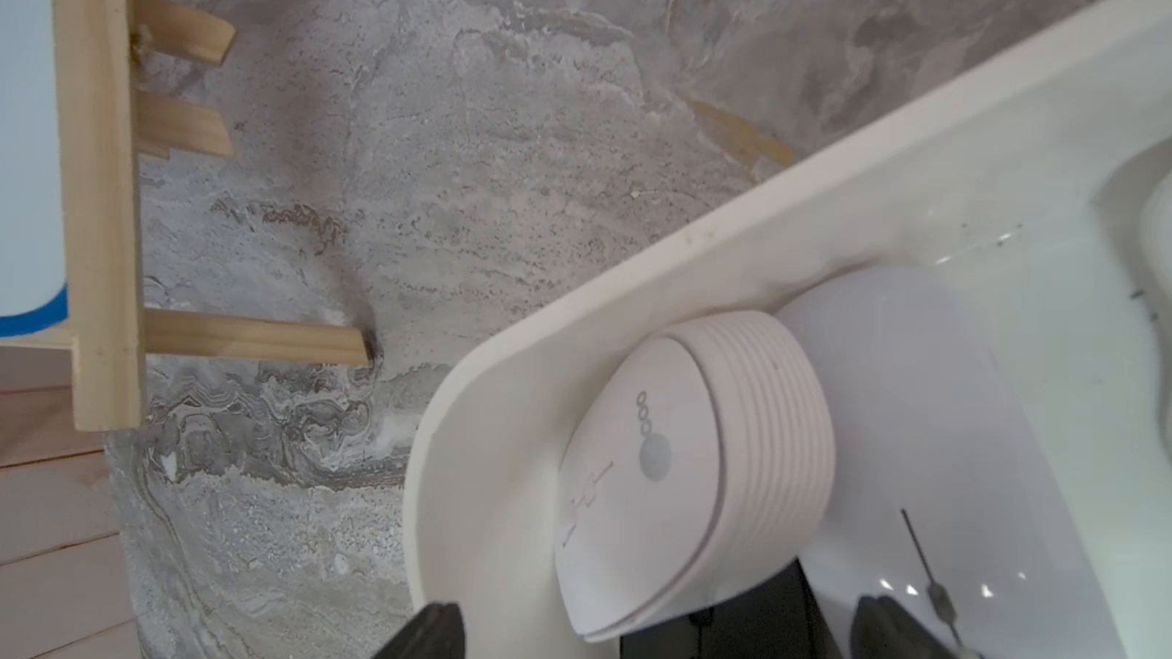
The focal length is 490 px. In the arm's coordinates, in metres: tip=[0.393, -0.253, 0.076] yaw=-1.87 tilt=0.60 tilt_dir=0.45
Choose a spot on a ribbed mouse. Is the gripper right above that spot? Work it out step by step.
Ribbed mouse: pixel (699, 466)
Going straight down, the gripper lands at: (676, 592)
Offset right in the picture ≈ 0.005 m
Offset up in the picture ≈ 0.027 m
Picture right, in the arm's axes = (cos(yaw), sin(yaw)) = (cos(-1.87), sin(-1.87)) = (-0.295, -0.956)
Picture up, in the arm's axes = (-sin(yaw), cos(yaw)) = (0.956, -0.295)
Move = offset right × picture right + offset up × picture up = 0.005 × (-0.295, -0.956) + 0.027 × (0.956, -0.295) = (0.024, -0.013) m
Target = tip + move = (0.393, -0.253) + (0.024, -0.013) = (0.417, -0.266) m
Length of the move = √(0.024² + (-0.013)²) = 0.027 m
Lined up (within 0.02 m)? 0.027 ≥ 0.02, so no
